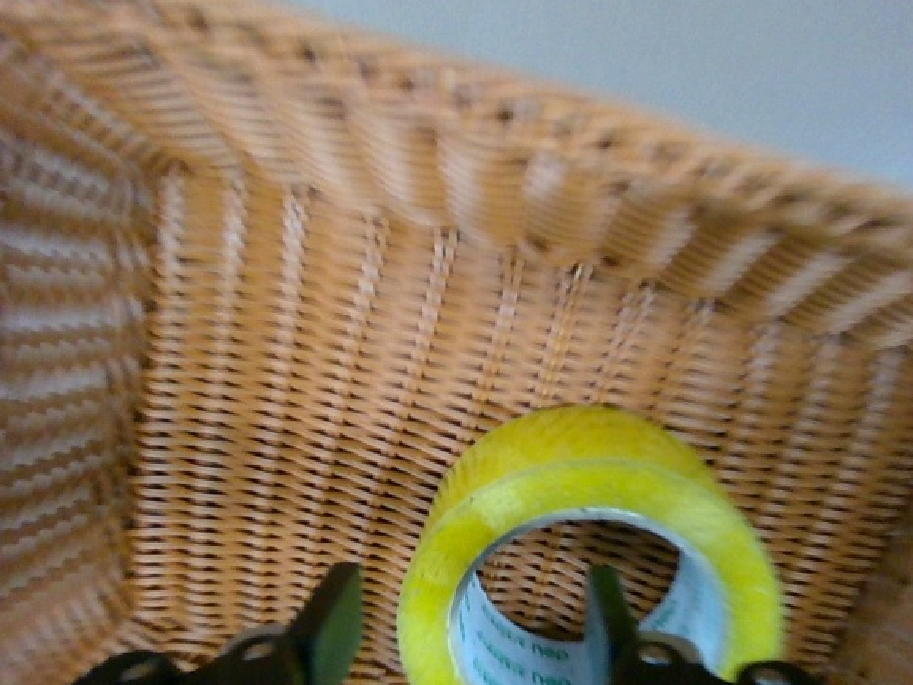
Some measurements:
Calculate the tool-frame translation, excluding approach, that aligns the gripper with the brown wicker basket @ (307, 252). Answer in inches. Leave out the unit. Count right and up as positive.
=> [-2.2, 4.0]
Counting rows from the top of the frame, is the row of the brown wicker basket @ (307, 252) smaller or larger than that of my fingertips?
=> smaller
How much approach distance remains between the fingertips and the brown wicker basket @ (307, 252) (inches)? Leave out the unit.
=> 1.8
